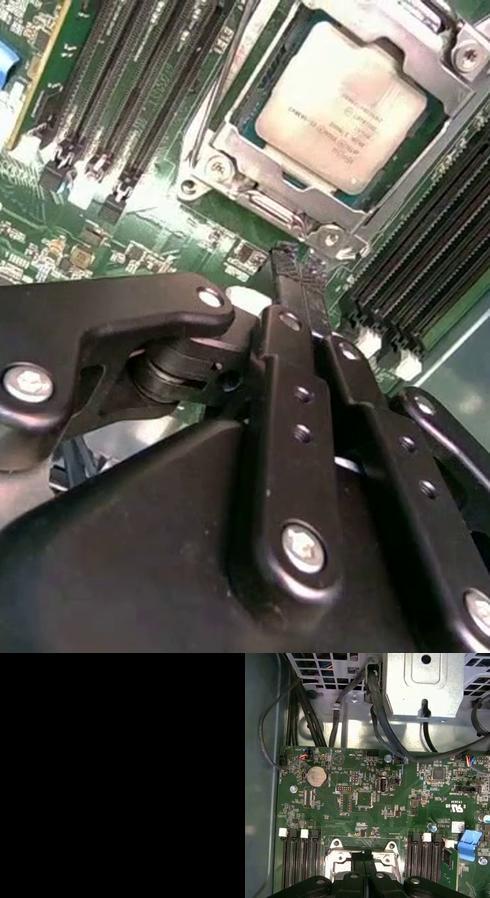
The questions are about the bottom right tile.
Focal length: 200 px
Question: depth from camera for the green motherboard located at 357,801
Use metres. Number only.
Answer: 0.205

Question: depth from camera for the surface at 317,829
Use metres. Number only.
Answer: 0.201

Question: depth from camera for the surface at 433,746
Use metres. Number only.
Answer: 0.225

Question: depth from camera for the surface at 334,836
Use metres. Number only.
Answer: 0.202

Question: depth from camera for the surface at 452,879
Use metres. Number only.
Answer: 0.183

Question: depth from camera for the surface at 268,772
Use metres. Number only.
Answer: 0.183

